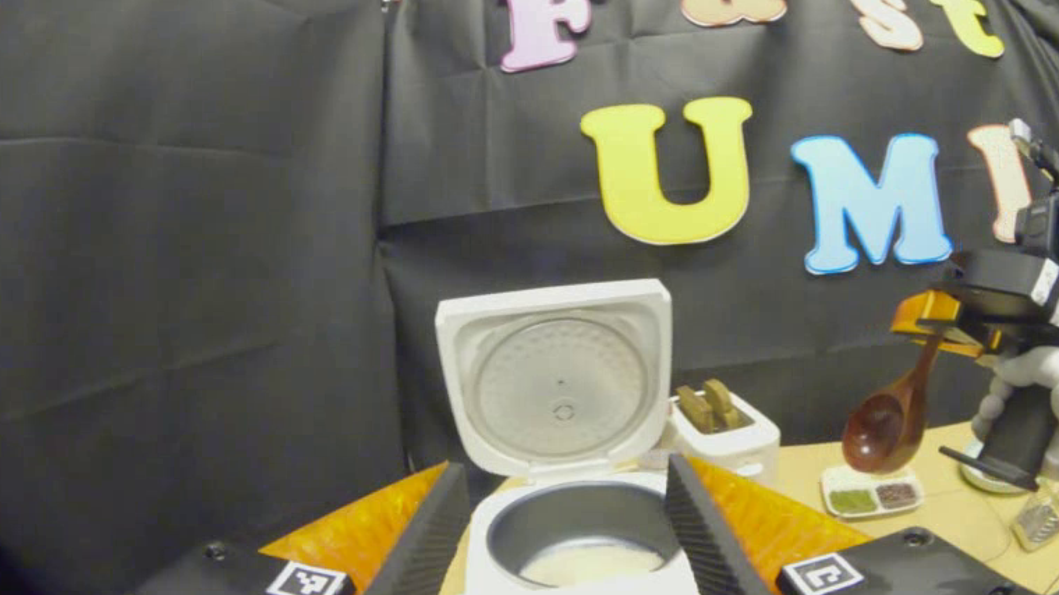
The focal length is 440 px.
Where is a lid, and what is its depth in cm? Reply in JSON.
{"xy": [555, 353], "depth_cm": 47.8}
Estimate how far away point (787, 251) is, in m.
0.84
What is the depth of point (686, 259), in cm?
89.2
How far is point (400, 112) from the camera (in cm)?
104.7
